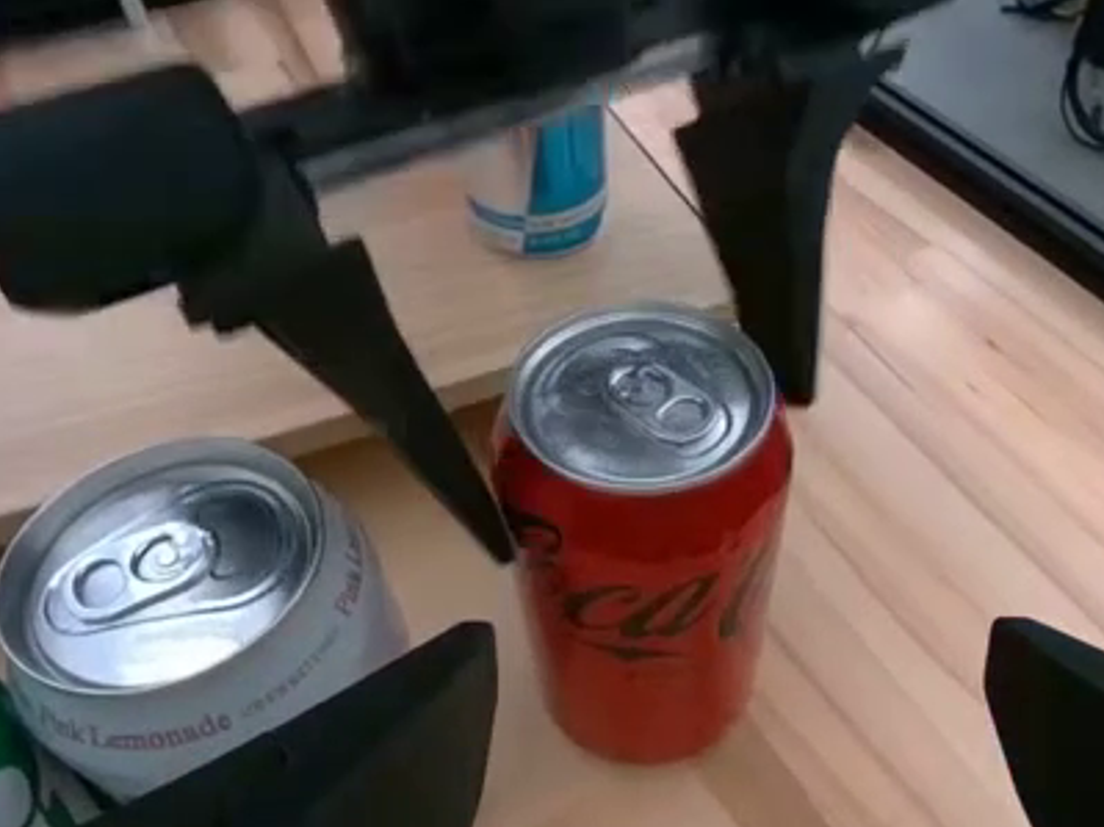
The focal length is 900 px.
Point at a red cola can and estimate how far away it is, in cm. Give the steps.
Pixel: (643, 535)
Edges: (521, 565), (787, 500)
Span in pixels = √((787 - 521)² + (565 - 500)²) = 274 px
Physical span ≈ 5.6 cm
Depth = focal length × physical span / span in pixels = 900 × 5.6 / 274 = 18.4 cm
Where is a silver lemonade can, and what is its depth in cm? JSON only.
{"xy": [181, 618], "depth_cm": 14.8}
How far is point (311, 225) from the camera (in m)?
0.139
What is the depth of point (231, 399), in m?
0.283
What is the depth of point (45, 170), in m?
0.118
